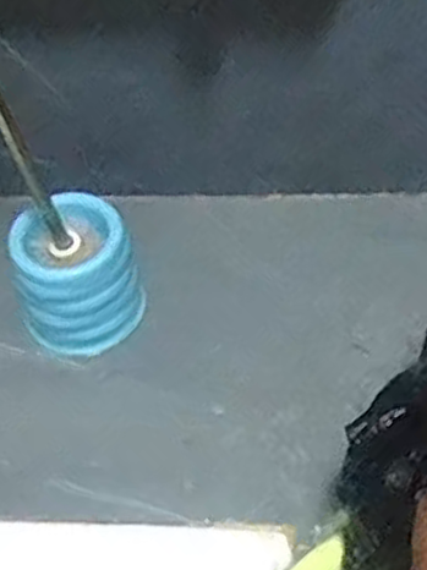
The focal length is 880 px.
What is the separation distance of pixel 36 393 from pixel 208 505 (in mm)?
207

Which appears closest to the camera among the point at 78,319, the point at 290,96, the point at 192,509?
the point at 192,509

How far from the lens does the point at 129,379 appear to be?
2.855ft

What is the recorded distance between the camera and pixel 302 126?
37.80 inches

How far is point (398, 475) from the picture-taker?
54.9cm

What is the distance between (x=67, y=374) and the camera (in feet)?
2.855

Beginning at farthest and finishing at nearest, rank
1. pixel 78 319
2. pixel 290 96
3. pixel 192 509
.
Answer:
pixel 290 96 > pixel 78 319 > pixel 192 509

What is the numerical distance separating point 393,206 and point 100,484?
44.6 cm

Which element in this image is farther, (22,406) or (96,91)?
(96,91)

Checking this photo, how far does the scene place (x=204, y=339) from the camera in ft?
2.974

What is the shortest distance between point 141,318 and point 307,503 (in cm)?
25.7

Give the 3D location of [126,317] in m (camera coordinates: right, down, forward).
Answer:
(-0.088, 0.033, 0.886)

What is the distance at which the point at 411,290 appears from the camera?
0.901m

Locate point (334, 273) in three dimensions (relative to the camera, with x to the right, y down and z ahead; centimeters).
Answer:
(12.8, -1.2, 93.6)

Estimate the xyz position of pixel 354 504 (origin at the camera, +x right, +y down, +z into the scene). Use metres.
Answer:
(0.090, 0.141, 0.560)

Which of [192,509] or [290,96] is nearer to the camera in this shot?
[192,509]

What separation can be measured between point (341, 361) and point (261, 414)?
3.85 inches

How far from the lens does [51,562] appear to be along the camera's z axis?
0.833 meters

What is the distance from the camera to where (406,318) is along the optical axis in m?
0.877

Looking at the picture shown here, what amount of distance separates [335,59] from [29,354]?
0.427 meters

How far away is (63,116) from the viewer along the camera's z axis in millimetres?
940

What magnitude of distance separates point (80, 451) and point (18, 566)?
0.126 metres
